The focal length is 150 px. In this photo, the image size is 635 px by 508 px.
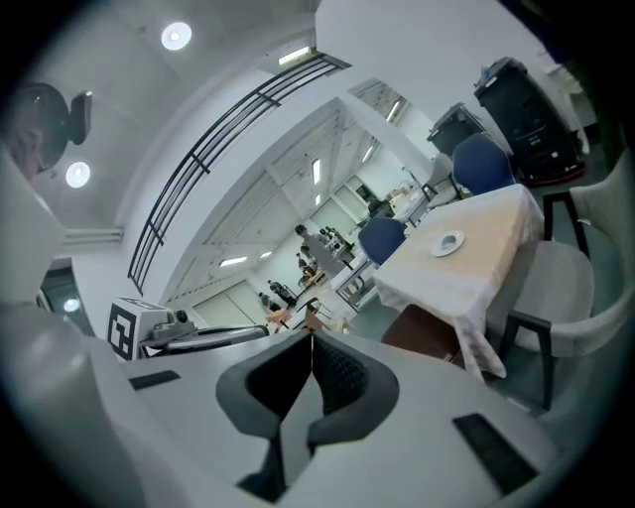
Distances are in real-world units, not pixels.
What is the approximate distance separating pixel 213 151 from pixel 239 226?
1730mm

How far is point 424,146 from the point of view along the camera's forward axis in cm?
356.4

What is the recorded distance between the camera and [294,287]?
516.0cm

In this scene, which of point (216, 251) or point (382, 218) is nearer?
point (382, 218)

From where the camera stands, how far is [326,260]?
249.6 centimetres

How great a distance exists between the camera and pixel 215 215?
1.90 m

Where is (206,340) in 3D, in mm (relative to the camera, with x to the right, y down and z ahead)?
(-103, 81, 117)

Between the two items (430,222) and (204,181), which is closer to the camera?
(430,222)

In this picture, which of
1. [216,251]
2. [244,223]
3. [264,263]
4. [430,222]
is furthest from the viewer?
[264,263]

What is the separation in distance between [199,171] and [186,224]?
0.89 m

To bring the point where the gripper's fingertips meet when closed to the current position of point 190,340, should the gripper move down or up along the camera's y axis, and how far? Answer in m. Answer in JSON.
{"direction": "down", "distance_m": 0.031}

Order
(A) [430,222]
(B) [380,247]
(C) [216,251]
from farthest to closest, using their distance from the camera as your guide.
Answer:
(C) [216,251], (B) [380,247], (A) [430,222]

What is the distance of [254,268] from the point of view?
5.01 m

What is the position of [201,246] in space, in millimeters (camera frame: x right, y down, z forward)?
(-2076, -203, 2437)

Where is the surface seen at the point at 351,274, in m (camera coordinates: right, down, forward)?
(0.484, 0.211, 1.807)

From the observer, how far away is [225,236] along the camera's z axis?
10.028 ft

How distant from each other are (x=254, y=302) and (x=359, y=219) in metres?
4.72

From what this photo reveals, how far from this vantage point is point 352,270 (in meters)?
1.81

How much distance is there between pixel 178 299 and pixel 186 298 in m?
0.25

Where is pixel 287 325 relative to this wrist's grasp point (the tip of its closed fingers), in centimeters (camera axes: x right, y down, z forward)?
(-34.0, 89.0, 183.1)

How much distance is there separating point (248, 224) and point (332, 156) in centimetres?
305.3

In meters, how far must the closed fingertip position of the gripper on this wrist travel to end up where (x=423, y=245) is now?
0.77

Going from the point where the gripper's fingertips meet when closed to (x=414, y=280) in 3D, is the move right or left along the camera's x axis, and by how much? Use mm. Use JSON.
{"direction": "right", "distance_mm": 403}

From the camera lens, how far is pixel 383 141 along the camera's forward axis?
171.5cm

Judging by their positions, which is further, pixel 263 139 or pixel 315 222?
pixel 315 222

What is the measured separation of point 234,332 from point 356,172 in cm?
583.3

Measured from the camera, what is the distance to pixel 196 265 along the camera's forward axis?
2854mm
